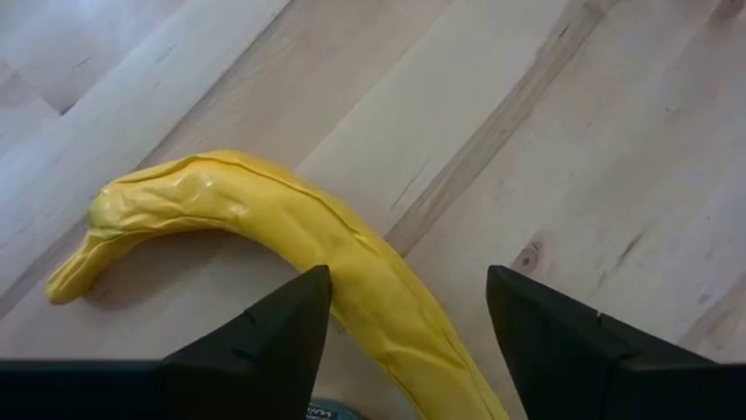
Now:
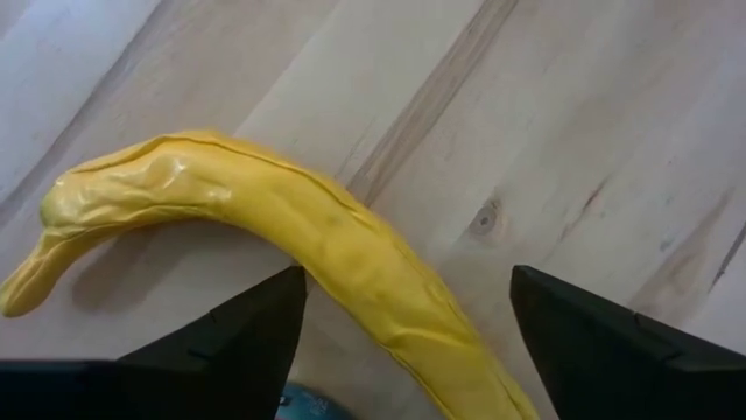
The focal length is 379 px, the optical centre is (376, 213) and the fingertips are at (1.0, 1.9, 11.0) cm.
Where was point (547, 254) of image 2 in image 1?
[585, 298]
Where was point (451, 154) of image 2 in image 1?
[498, 197]
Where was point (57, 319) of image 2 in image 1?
[89, 321]
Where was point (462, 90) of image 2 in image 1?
[509, 142]
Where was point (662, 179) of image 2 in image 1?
[701, 234]
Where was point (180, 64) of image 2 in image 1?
[257, 101]
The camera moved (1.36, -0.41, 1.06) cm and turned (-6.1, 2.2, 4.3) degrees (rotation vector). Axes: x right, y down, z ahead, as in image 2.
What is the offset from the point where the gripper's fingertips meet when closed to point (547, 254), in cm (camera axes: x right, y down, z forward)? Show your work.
Same point in image 1: (585, 298)
Lens distortion: small, but the shift is too small to rely on once the turn is undone
Depth by eye ≈ 13.7 cm
Right of the camera = (x - centre x) * depth / focal length = (547 - 376) * 13.7 / 379 = 6.2 cm
Down from the camera = (y - centre y) * depth / focal length = (254 - 213) * 13.7 / 379 = 1.5 cm
From the fingertips = (right, down, depth) - fingertips = (6.2, 1.5, 13.7) - (1.0, 1.9, 11.0) = (5.2, -0.4, 2.7) cm
If I closed now, would that point be between the fingertips? no
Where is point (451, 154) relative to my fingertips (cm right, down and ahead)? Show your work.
Same point in image 1: (498, 197)
Lens distortion: small
Without the rotation = (498, 197) rotated by (6.1, -2.2, -4.3) degrees = (480, 148)
Parallax in x = 480 - 451 = 29 px
Pixels from centre = 480 - 376 = 104 px
Depth = (focal length * move right - pixels from centre * move ahead) / parallax = (379 * 1.36 - 104 * 1.06) / 29 = (515.44 - 110.24) / 29 = 405.2 / 29 = 14.0 cm
Right of the camera = (x - centre x) * depth / focal length = (451 - 376) * 14.0 / 379 = 2.8 cm
Down from the camera = (y - centre y) * depth / focal length = (154 - 213) * 14.0 / 379 = -2.2 cm
From the fingertips = (right, down, depth) - fingertips = (2.8, -2.2, 14.0) - (1.0, 1.9, 11.0) = (1.8, -4.1, 3.0) cm
If I closed now, would that point be between the fingertips? no
